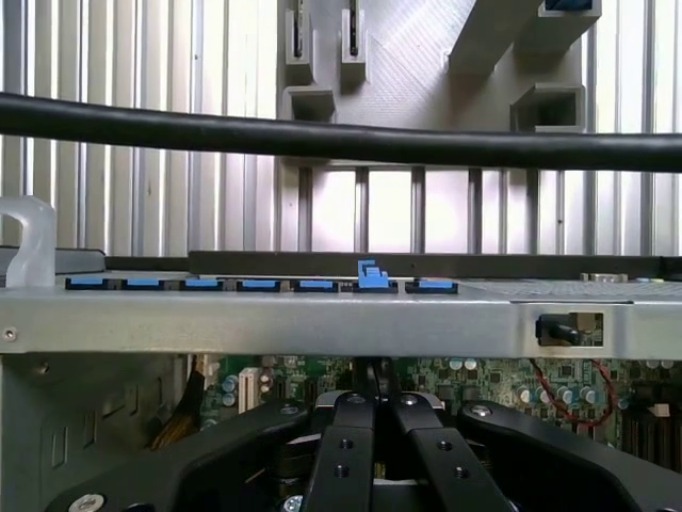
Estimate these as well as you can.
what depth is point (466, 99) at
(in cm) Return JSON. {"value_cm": 28.7}
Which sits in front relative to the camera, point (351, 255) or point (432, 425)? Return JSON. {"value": "point (432, 425)"}
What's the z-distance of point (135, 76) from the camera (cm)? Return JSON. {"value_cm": 29.8}
